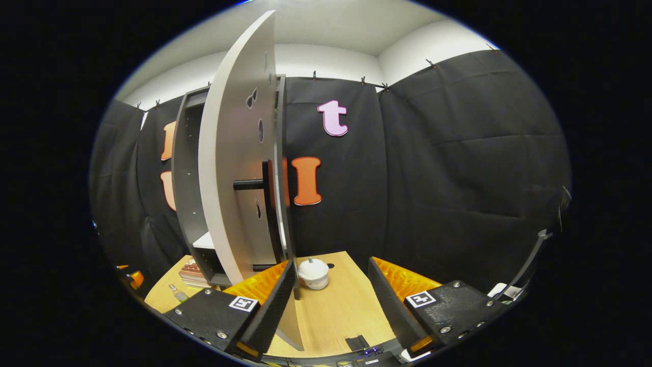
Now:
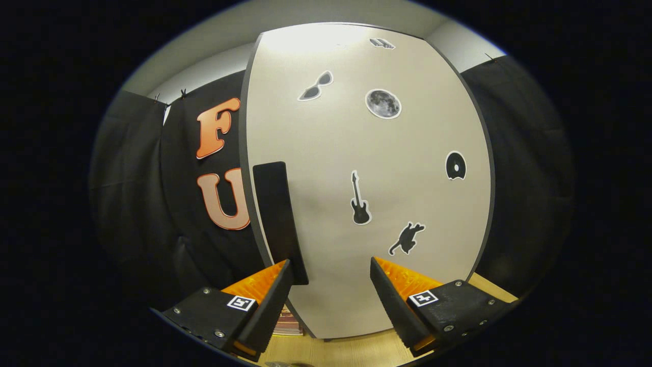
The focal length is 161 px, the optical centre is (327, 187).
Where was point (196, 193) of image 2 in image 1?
[160, 184]
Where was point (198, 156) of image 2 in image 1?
[162, 158]
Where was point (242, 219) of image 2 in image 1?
hidden
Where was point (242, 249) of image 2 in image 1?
hidden
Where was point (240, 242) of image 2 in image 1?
hidden
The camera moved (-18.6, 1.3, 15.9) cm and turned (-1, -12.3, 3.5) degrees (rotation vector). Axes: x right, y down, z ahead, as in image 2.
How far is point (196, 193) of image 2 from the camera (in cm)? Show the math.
In image 1: (160, 184)
Lens distortion: too large to triangulate
Estimated depth: about 58.3 cm
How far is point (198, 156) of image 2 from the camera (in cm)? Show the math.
In image 1: (162, 158)
Lens distortion: too large to triangulate
Estimated depth: about 56.3 cm
